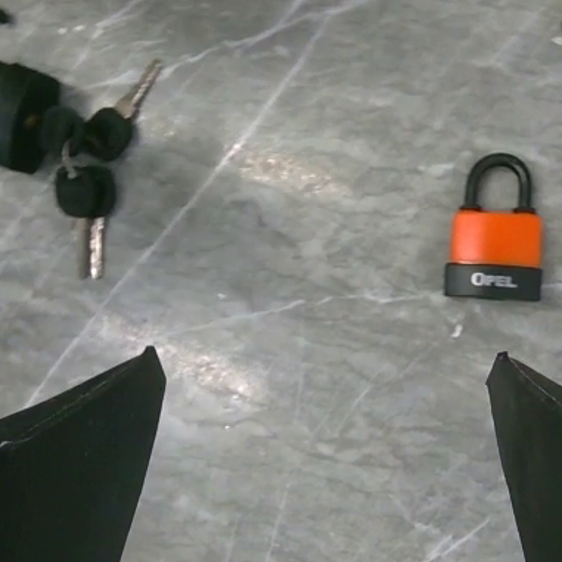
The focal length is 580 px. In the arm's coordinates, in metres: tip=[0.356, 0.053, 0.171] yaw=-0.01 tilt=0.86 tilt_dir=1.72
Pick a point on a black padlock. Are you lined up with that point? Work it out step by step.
Black padlock: at (0, 102)
Going straight down, the gripper lands at: (390, 326)
Offset right in the picture: about -0.206 m
Offset up in the picture: about 0.119 m
Picture right, in the arm's axes = (cos(yaw), sin(yaw)) = (cos(-0.01), sin(-0.01)) = (1.000, -0.010)
Picture up, in the arm's axes = (-sin(yaw), cos(yaw)) = (0.010, 1.000)
Move = offset right * picture right + offset up * picture up = -0.206 * (1.000, -0.010) + 0.119 * (0.010, 1.000) = (-0.205, 0.121) m
Target = tip + move = (0.356, 0.053) + (-0.205, 0.121) = (0.151, 0.174) m
Length of the move = sqrt((-0.205)^2 + 0.121^2) = 0.238 m
Lined up (within 0.02 m)? 0.238 >= 0.02, so no
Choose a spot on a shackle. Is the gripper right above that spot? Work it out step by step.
Shackle: at (499, 161)
Going straight down, the gripper lands at: (390, 326)
Offset right in the picture: about 0.054 m
Offset up in the picture: about 0.083 m
Picture right, in the arm's axes = (cos(yaw), sin(yaw)) = (cos(-0.01), sin(-0.01)) = (1.000, -0.010)
Picture up, in the arm's axes = (-sin(yaw), cos(yaw)) = (0.010, 1.000)
Move = offset right * picture right + offset up * picture up = 0.054 * (1.000, -0.010) + 0.083 * (0.010, 1.000) = (0.055, 0.082) m
Target = tip + move = (0.356, 0.053) + (0.055, 0.082) = (0.411, 0.135) m
Length of the move = sqrt(0.055^2 + 0.082^2) = 0.099 m
Lined up (within 0.02 m)? 0.099 >= 0.02, so no
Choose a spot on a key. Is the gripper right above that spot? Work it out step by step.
Key: at (108, 132)
Going straight down, the gripper lands at: (390, 326)
Offset right in the picture: about -0.156 m
Offset up in the picture: about 0.106 m
Picture right, in the arm's axes = (cos(yaw), sin(yaw)) = (cos(-0.01), sin(-0.01)) = (1.000, -0.010)
Picture up, in the arm's axes = (-sin(yaw), cos(yaw)) = (0.010, 1.000)
Move = offset right * picture right + offset up * picture up = -0.156 * (1.000, -0.010) + 0.106 * (0.010, 1.000) = (-0.155, 0.108) m
Target = tip + move = (0.356, 0.053) + (-0.155, 0.108) = (0.201, 0.161) m
Length of the move = sqrt((-0.155)^2 + 0.108^2) = 0.189 m
Lined up (within 0.02 m)? 0.189 >= 0.02, so no
